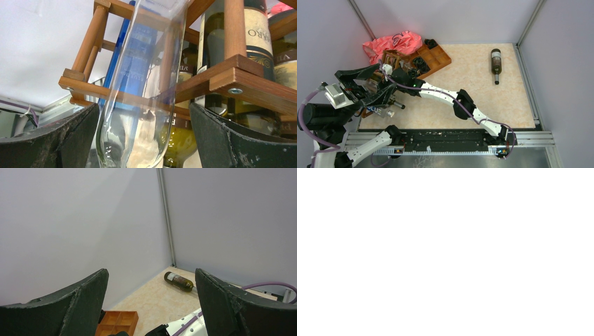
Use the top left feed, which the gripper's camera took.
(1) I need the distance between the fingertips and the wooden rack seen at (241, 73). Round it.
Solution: About 9 cm
